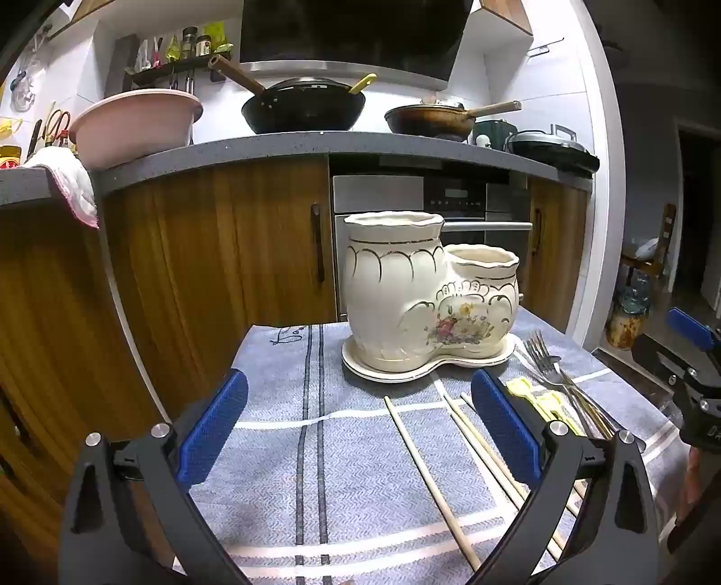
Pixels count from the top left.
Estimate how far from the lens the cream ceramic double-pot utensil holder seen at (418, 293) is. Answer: Roughly 20.8 cm
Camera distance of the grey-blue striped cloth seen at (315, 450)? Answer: Roughly 18.3 cm
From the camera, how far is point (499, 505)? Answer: Roughly 12.3 cm
